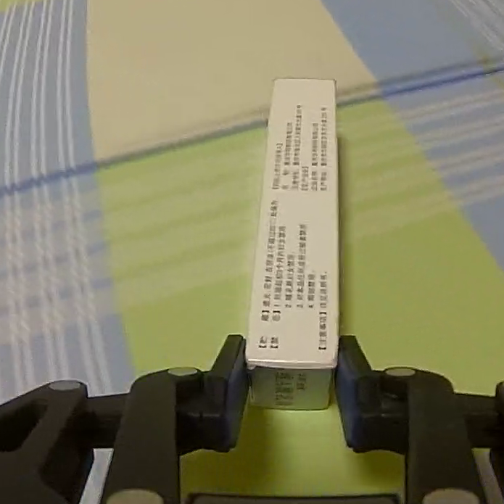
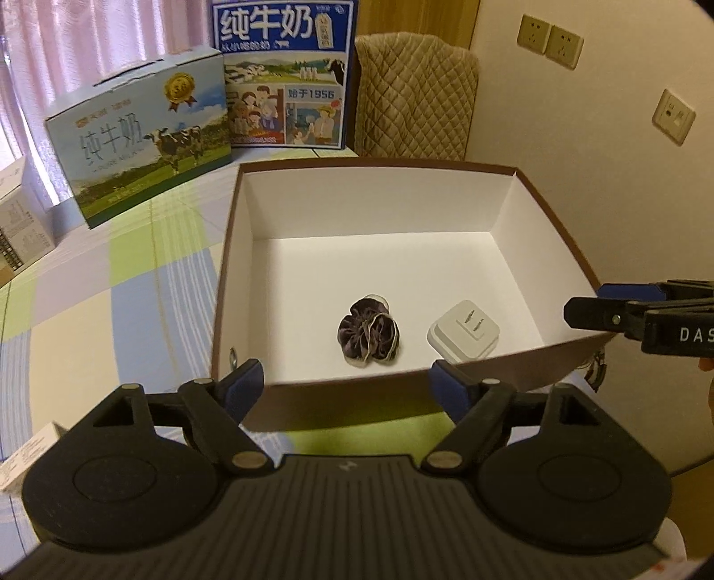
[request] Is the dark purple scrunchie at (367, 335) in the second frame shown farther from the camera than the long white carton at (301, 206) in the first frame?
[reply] Yes.
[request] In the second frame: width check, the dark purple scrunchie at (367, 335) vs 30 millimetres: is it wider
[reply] Yes.
